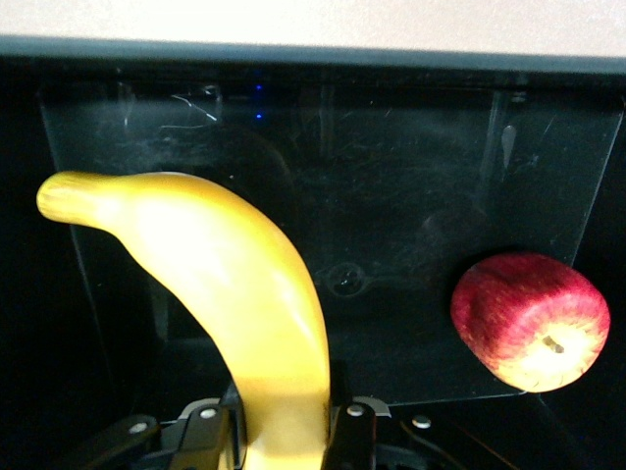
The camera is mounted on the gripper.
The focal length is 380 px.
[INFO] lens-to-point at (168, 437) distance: 11.2 cm
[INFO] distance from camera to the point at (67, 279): 19.6 cm
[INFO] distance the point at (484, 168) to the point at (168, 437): 19.8 cm
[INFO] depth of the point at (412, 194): 21.5 cm
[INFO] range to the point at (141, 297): 22.3 cm
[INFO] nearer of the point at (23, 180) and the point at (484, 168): The point at (23, 180)
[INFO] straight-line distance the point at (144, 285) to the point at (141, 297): 0.9 cm
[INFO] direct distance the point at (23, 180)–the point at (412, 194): 19.0 cm
